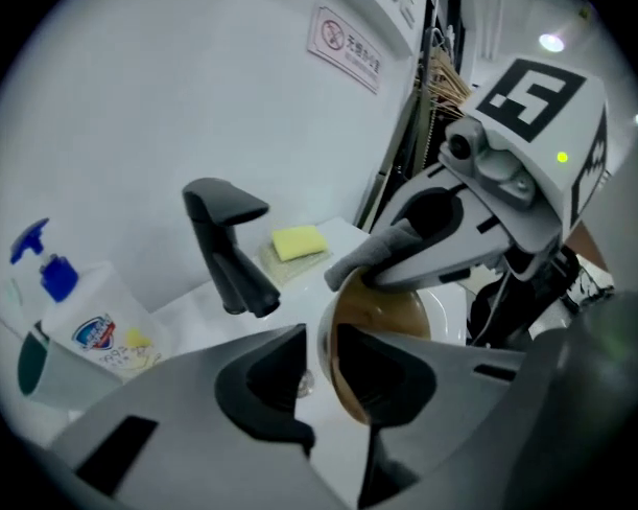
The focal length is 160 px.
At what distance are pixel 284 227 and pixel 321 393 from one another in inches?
11.88

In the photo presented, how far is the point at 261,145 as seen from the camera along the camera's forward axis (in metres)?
0.206

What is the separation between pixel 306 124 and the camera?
0.235 meters

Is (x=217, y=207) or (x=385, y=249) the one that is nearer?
(x=217, y=207)

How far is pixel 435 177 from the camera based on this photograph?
9.9cm

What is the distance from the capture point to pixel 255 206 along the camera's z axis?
7.7 cm

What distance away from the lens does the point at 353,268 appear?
110 millimetres

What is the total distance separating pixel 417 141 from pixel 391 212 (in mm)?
502

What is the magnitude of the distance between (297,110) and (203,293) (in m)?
0.339

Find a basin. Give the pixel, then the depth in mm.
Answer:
[456,310], 264 mm

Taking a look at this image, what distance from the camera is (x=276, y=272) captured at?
26.4 centimetres

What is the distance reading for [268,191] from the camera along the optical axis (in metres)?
0.262

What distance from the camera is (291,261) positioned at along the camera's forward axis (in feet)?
0.910

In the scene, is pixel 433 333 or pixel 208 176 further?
pixel 433 333

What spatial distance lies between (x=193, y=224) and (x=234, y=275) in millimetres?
60

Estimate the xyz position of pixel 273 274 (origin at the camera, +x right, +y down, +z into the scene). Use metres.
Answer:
(-0.080, 0.034, 0.268)

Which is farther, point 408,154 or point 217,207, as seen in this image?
point 408,154

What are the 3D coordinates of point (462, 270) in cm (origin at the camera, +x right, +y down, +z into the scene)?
(8.0, 0.9, 7.0)
